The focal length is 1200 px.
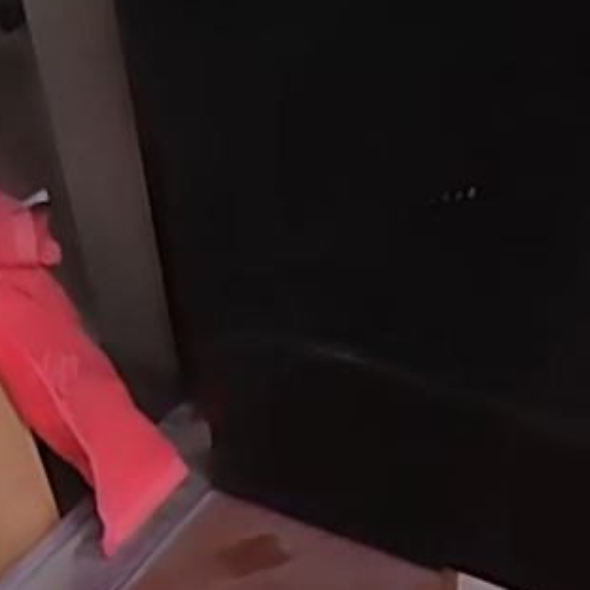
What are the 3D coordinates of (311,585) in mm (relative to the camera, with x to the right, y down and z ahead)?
(15, 274, 1128)

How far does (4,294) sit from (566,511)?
52.1 cm

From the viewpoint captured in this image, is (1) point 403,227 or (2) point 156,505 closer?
(1) point 403,227

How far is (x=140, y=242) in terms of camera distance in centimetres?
126.9

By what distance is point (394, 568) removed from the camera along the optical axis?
1.141 meters

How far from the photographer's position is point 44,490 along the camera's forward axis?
3.652ft

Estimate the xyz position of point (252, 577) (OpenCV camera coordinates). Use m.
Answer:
(-0.040, 0.265, 1.121)

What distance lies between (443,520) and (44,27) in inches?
22.96

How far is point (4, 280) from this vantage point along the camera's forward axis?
1065 mm

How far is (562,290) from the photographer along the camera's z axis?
0.828 m

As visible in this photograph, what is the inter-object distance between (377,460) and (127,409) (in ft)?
0.893

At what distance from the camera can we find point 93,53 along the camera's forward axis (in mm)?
1119

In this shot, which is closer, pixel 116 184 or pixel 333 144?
pixel 333 144

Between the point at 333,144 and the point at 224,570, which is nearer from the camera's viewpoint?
the point at 333,144

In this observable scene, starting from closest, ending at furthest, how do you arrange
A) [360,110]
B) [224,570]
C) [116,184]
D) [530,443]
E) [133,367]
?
[360,110] → [530,443] → [224,570] → [116,184] → [133,367]

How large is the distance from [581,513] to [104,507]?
1.451 feet

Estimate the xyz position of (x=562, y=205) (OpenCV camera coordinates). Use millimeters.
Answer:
(176, -59, 787)

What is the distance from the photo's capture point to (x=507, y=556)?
1046 mm

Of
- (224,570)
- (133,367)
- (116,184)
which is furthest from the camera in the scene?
(133,367)

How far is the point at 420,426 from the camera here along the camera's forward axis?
1014 mm

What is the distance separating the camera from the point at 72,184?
124.2 centimetres

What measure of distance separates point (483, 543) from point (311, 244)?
1.030 feet

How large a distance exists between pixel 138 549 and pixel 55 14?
1.672 ft
